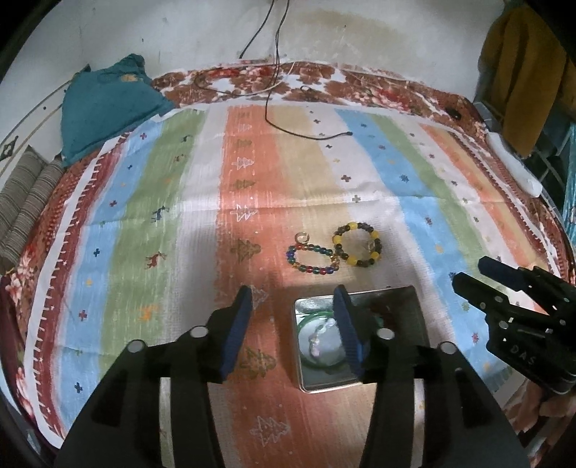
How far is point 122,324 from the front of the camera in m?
0.214

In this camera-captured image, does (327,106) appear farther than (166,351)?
Yes

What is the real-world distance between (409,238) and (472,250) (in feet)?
0.568

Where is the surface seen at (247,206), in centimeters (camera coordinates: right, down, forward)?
(-7.1, -4.9, 34.5)

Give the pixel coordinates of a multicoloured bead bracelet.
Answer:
[312, 258]

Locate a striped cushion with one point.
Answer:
(25, 212)

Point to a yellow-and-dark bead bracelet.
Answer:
[357, 245]

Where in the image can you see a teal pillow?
(104, 108)

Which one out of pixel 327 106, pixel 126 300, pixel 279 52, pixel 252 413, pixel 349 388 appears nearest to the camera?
pixel 252 413

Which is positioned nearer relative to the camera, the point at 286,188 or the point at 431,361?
the point at 431,361

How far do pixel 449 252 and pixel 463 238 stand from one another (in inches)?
2.78

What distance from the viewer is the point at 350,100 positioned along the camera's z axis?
0.660m

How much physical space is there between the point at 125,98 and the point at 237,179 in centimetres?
57.0

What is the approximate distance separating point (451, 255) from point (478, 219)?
193 mm

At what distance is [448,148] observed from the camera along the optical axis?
581 millimetres

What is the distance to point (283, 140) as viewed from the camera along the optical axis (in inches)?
18.23

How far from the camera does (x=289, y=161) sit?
1.388 feet

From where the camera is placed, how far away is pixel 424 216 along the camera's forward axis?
37.1cm

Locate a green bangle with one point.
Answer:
(304, 322)

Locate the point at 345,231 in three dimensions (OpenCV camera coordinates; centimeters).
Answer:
(8.3, -1.0, 33.8)

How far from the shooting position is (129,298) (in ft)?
0.780

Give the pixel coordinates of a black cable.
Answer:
(318, 138)

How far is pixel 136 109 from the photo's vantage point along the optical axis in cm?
47.4
